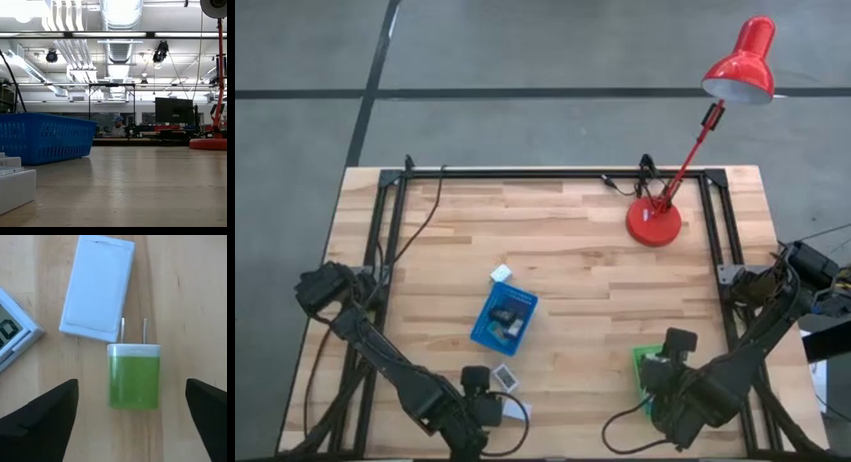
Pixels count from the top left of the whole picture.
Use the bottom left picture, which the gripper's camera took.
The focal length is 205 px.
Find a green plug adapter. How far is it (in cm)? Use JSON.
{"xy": [132, 375], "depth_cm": 10.2}
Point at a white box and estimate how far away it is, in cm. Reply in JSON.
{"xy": [97, 285], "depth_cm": 11.6}
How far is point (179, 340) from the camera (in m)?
0.134
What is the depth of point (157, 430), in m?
0.131
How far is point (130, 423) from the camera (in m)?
0.130
